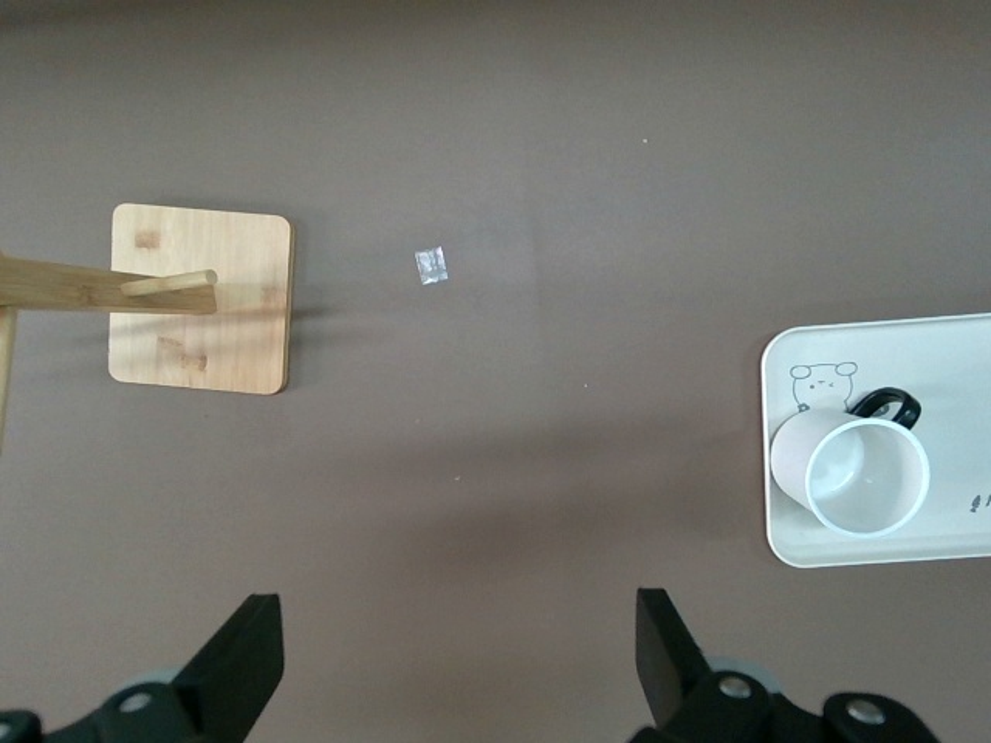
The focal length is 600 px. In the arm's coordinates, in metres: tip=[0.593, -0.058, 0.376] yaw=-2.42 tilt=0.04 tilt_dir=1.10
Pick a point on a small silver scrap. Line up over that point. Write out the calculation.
Small silver scrap: pixel (432, 265)
Where the gripper would land: (505, 403)
Offset right in the picture ≈ -0.062 m
Offset up in the picture ≈ 0.125 m
Picture right, in the arm's axes = (cos(yaw), sin(yaw)) = (cos(-2.42), sin(-2.42)) = (-0.751, -0.661)
Picture up, in the arm's axes = (-sin(yaw), cos(yaw)) = (0.661, -0.751)
Move = offset right · picture right + offset up · picture up = -0.062 · (-0.751, -0.661) + 0.125 · (0.661, -0.751) = (0.129, -0.053) m
New position = tip + move = (0.593, -0.058) + (0.129, -0.053) = (0.722, -0.111) m
Length of the move = √(0.129² + (-0.053)²) = 0.139 m
Lined up to begin with (within 0.02 m)? 0.139 ≥ 0.02, so no
